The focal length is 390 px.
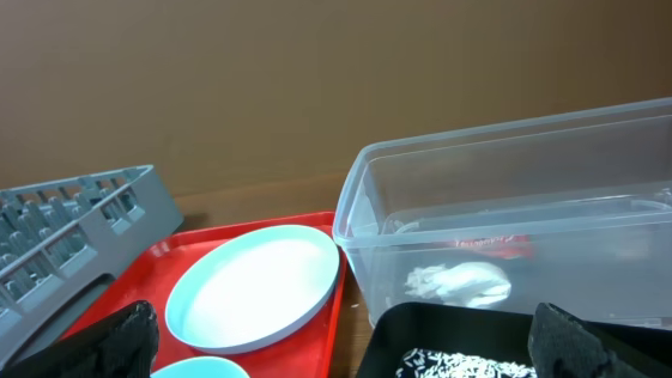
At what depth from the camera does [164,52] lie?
24.08 inches

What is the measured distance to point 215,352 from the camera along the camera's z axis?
34.5 centimetres

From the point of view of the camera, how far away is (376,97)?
0.58m

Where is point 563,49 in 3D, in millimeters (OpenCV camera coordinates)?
(303, -186, 502)

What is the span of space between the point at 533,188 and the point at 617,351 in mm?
384

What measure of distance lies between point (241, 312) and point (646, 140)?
42.5 centimetres

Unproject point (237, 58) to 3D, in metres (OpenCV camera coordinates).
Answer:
(-0.150, -0.202, 0.594)

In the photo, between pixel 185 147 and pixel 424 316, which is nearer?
pixel 424 316

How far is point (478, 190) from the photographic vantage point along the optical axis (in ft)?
1.40

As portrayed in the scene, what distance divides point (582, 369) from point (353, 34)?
0.54 metres

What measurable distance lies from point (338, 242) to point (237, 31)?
42.4 centimetres

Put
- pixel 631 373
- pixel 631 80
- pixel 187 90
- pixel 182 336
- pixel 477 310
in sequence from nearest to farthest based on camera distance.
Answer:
pixel 631 373, pixel 477 310, pixel 182 336, pixel 631 80, pixel 187 90

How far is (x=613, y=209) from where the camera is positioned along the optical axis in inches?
14.89

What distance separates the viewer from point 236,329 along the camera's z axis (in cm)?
37.1

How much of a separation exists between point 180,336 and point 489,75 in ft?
1.63

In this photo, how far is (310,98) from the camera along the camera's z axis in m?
0.60

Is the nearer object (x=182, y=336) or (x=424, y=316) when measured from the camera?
(x=424, y=316)

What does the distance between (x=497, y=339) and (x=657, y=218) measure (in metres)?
0.12

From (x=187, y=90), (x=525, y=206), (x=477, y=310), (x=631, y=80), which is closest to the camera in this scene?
(x=477, y=310)

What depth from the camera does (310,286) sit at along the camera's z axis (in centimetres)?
39.7

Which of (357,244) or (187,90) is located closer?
(357,244)

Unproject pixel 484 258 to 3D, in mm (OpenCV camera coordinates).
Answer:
(100, 47, 259)

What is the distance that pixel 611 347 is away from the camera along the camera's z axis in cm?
6.9
